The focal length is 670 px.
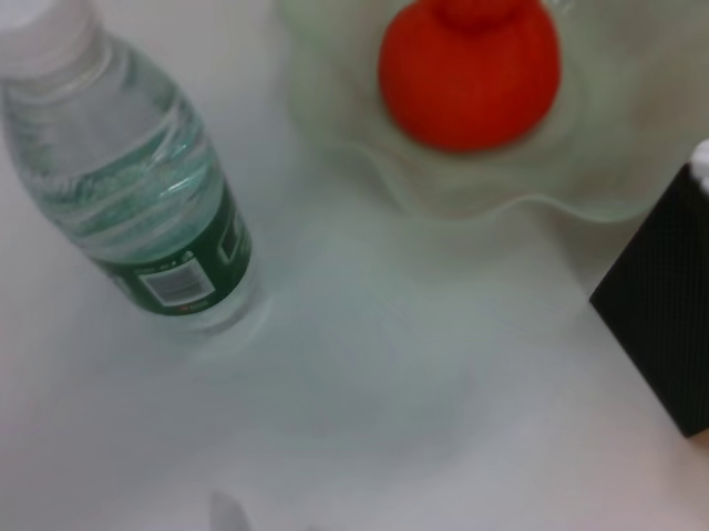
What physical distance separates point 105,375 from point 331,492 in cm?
11.3

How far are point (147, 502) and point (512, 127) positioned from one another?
0.757 ft

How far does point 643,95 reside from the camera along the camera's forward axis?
337 mm

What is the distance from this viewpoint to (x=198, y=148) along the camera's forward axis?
22.0 cm

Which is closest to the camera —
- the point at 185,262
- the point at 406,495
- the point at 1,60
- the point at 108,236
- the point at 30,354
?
the point at 1,60

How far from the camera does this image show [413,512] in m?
0.271

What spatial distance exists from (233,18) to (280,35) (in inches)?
1.23

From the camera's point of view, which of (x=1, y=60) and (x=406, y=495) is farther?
(x=406, y=495)

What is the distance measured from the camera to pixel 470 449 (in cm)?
28.1

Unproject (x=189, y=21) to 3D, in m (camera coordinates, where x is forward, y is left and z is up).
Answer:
(0.388, 0.098, 0.141)

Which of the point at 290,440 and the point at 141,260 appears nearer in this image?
the point at 141,260

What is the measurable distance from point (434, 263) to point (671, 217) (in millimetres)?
117

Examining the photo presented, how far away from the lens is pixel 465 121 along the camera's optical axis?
311 mm

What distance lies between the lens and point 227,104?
36.2 centimetres

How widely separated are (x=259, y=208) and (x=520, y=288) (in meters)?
0.132

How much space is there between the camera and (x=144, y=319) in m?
0.310

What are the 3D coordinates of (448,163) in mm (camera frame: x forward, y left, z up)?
(336, -43, 52)

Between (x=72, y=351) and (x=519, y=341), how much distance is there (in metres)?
0.200

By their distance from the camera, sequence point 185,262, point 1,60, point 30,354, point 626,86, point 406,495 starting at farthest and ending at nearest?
point 626,86
point 30,354
point 406,495
point 185,262
point 1,60

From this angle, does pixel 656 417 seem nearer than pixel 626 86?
Yes

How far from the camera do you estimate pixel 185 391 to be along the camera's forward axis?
0.295 metres

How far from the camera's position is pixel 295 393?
11.54 inches

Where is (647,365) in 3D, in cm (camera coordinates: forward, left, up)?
(28.3, -11.9, -4.1)
